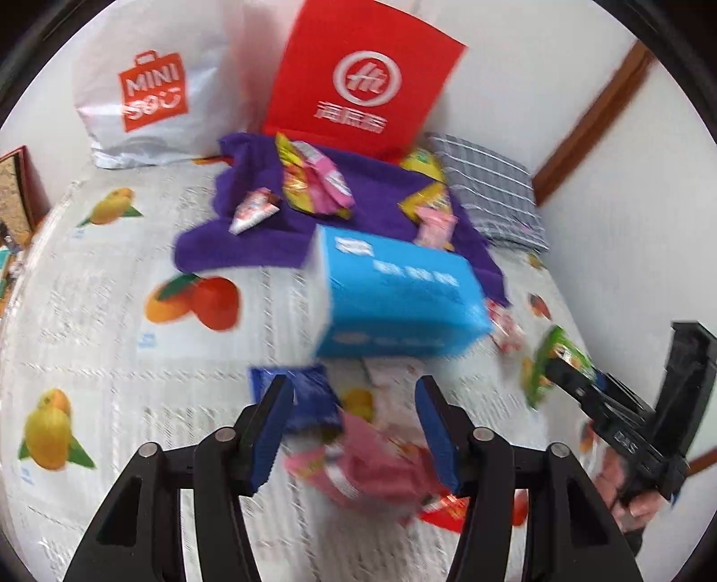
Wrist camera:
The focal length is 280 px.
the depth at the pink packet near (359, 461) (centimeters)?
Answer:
13.0
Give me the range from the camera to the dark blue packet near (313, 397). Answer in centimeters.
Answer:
17.1
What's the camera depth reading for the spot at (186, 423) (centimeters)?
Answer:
14.4
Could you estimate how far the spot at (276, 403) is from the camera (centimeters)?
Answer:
9.3
